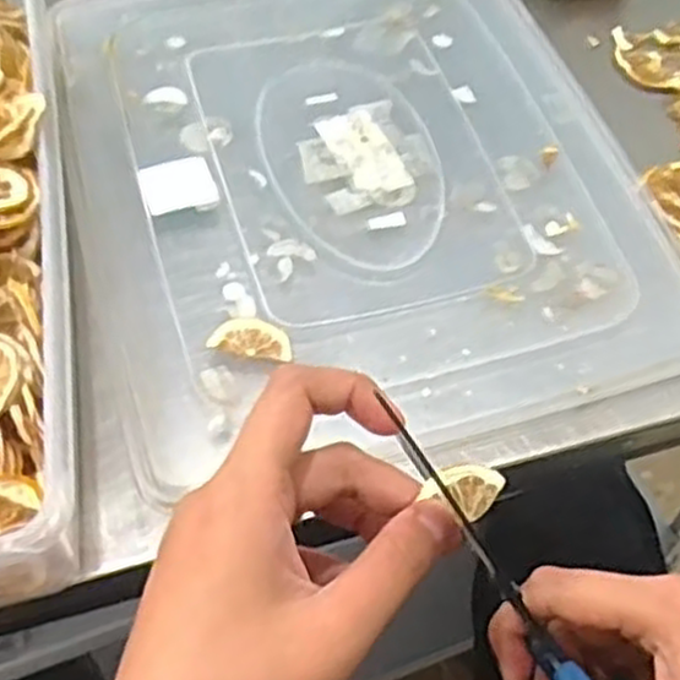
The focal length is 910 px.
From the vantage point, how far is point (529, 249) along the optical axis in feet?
1.483

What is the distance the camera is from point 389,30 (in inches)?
21.89

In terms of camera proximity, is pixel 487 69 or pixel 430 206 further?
pixel 487 69

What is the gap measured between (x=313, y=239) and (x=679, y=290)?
0.596 feet

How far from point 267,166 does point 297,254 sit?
0.062 metres

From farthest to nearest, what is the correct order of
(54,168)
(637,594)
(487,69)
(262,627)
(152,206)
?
(487,69), (152,206), (54,168), (637,594), (262,627)

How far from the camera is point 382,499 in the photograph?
295mm

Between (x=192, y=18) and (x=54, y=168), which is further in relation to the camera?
(x=192, y=18)

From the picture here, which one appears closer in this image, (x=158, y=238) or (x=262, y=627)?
(x=262, y=627)

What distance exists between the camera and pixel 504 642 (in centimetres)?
31.1

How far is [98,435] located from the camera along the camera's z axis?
0.398 meters

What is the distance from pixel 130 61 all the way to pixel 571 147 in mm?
255

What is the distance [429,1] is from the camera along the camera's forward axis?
0.570 meters

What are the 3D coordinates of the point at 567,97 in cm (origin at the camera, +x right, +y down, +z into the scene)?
(12.9, -13.7, 51.8)

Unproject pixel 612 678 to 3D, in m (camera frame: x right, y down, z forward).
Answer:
(0.104, 0.129, 0.337)

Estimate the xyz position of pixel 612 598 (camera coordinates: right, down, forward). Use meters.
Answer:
(0.092, 0.087, 0.298)

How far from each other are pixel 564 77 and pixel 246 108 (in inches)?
7.22

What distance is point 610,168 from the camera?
1.599 feet

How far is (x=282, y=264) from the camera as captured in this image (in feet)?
1.446

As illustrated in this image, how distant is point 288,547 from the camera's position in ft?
0.870

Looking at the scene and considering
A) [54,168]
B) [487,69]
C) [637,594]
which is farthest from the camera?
[487,69]

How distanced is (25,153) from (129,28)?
17.0cm

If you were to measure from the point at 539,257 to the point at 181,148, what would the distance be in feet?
0.644
